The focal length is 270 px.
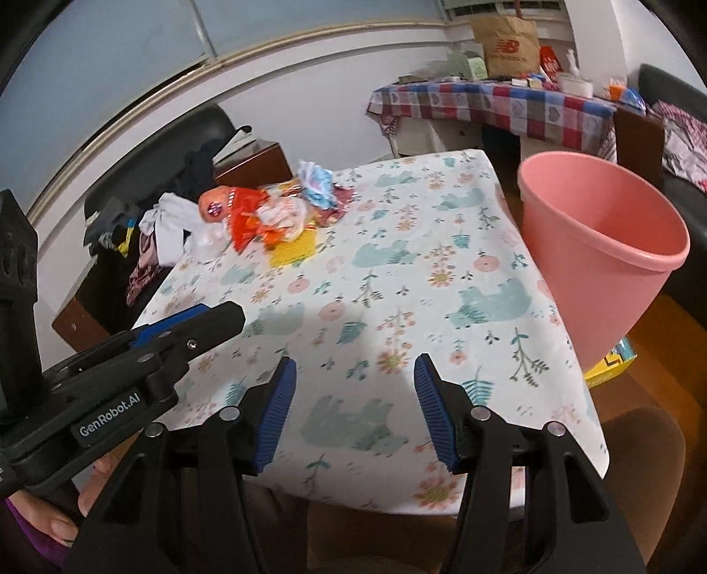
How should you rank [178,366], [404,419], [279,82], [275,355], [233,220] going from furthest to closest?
1. [279,82]
2. [233,220]
3. [275,355]
4. [404,419]
5. [178,366]

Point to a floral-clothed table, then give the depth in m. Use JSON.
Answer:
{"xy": [398, 283], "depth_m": 0.227}

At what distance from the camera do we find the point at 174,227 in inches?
25.50

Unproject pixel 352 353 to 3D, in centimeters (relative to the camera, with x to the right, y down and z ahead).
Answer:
(-0.2, 4.4, 19.1)

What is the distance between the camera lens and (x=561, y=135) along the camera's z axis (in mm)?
613

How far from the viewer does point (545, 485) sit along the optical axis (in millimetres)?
44

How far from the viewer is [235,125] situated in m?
1.041

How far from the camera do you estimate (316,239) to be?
0.314 m

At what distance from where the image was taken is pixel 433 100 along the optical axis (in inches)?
39.40

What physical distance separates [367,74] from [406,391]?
1.667m

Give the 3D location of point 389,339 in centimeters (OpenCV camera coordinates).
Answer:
(2.4, 3.3, 19.0)

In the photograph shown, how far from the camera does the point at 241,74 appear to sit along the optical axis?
2.838 ft

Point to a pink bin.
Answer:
(597, 247)

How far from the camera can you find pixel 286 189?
0.326 meters

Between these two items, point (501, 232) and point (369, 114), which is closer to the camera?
point (501, 232)

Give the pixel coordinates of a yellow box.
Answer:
(612, 360)

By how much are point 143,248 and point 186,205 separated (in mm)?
245

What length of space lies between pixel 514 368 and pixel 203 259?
394 millimetres

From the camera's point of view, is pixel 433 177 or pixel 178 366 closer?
pixel 178 366

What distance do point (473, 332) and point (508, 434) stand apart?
4.54 inches
